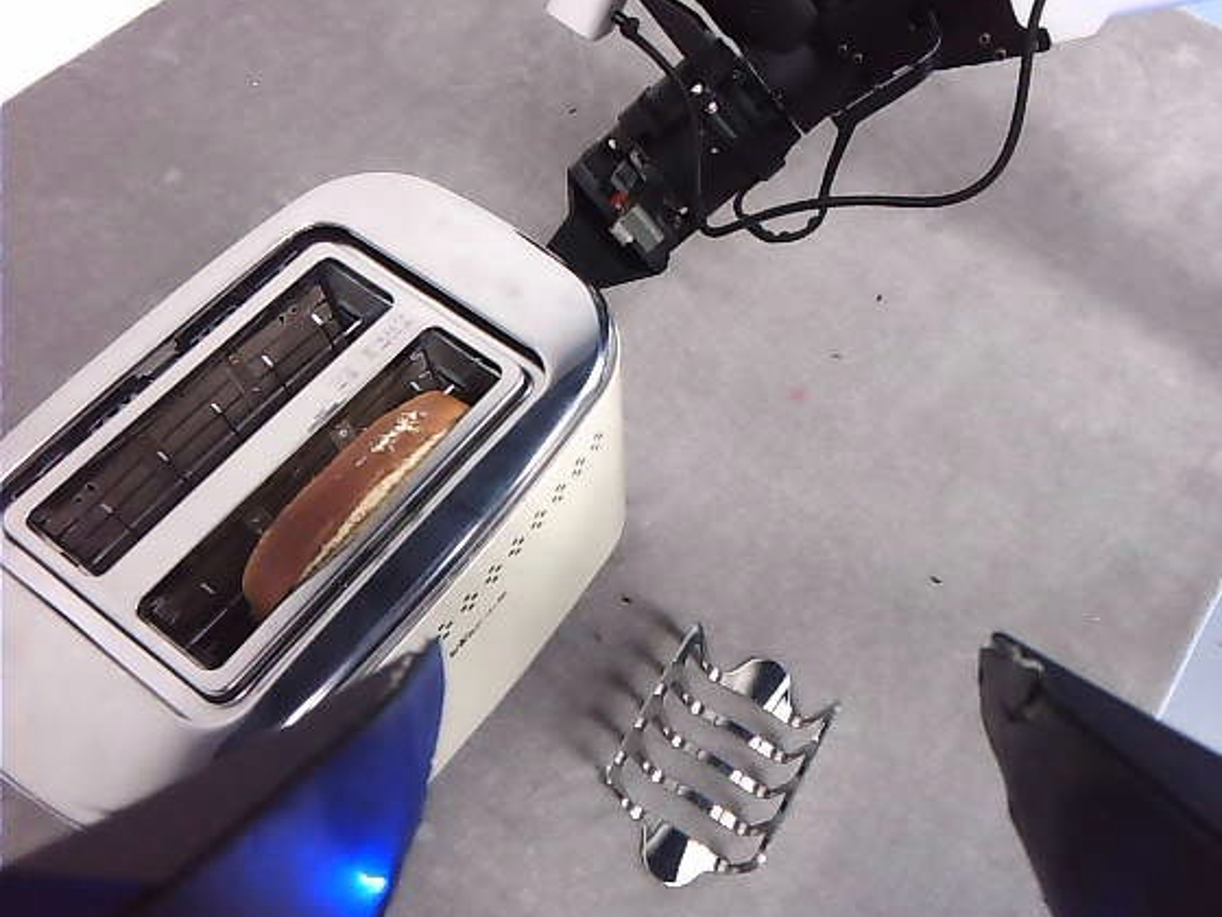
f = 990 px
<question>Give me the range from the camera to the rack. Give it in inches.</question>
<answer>19.1 in</answer>
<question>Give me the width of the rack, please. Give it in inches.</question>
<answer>3.4 in</answer>
